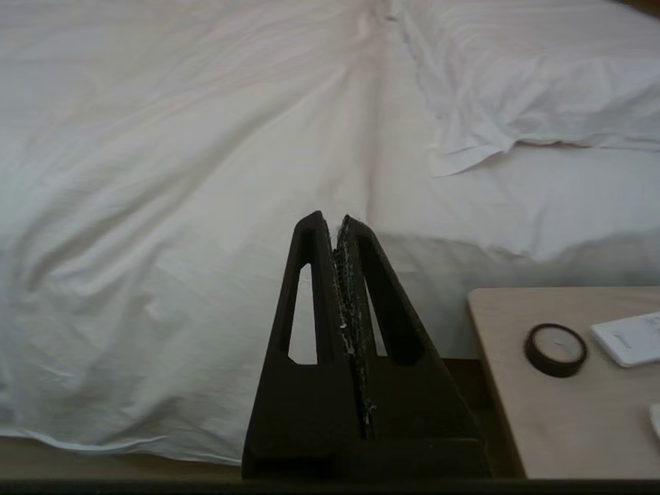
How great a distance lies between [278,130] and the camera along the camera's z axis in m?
0.54

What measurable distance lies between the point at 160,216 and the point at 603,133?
58.5 cm

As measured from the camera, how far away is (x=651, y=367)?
1.495ft

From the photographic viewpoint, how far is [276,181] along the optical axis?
1.634ft

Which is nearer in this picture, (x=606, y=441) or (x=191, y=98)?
(x=606, y=441)

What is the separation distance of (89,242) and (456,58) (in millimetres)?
606

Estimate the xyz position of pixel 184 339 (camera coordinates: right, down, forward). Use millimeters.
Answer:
(-164, 103, 490)

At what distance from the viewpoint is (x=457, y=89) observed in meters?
0.65

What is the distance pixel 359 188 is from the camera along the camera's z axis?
0.50 metres

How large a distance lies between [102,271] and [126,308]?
0.159 ft

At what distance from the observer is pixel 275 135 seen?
20.91 inches

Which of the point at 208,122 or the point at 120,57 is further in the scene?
the point at 120,57

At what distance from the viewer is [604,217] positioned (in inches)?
21.60

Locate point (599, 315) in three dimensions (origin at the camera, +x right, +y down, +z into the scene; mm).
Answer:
(296, 76, 508)

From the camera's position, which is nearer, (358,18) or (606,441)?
(606,441)

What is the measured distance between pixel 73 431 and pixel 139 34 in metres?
0.90

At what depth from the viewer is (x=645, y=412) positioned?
0.42 m
